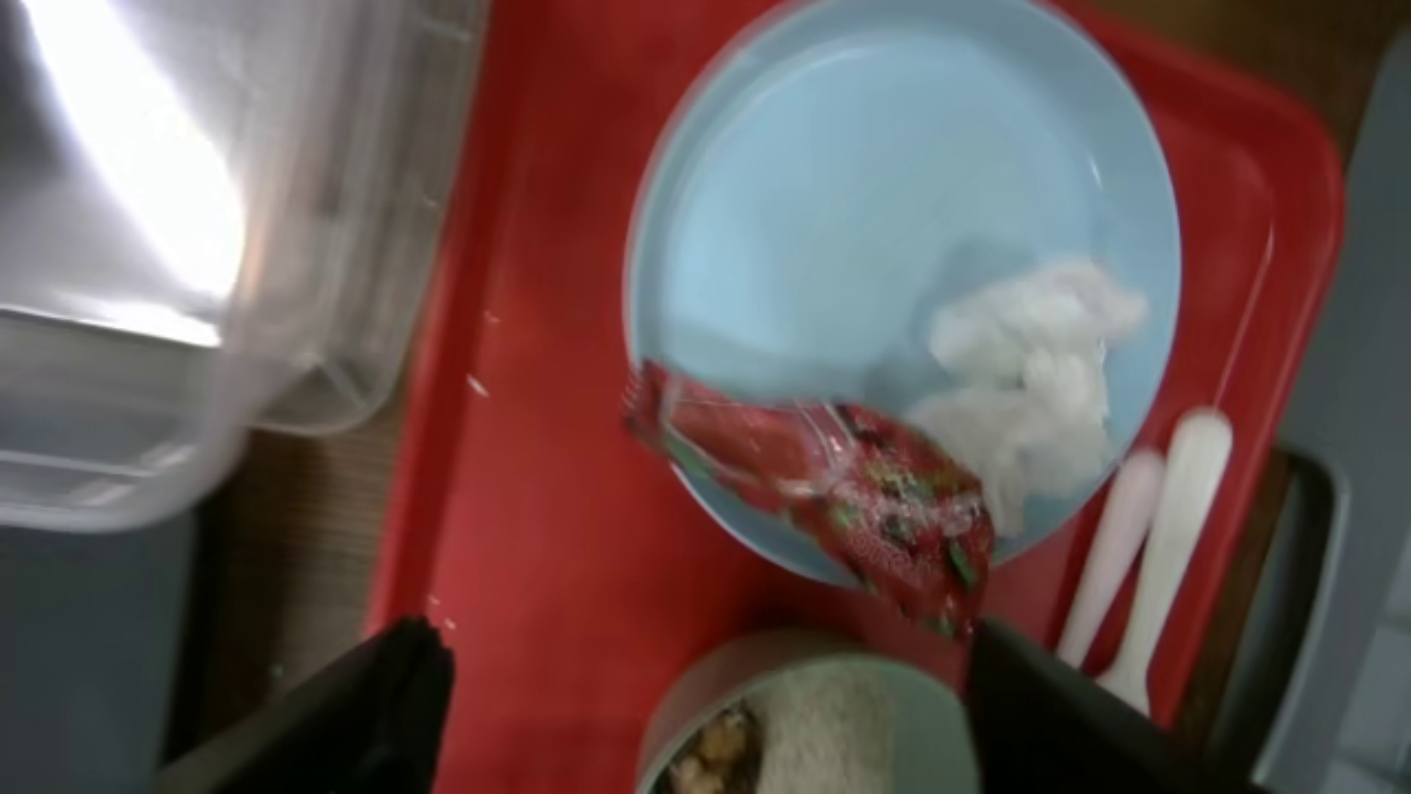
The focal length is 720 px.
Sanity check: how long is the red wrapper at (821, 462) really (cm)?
10.9
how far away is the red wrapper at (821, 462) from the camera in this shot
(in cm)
20.7
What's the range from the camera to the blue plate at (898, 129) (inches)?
8.9
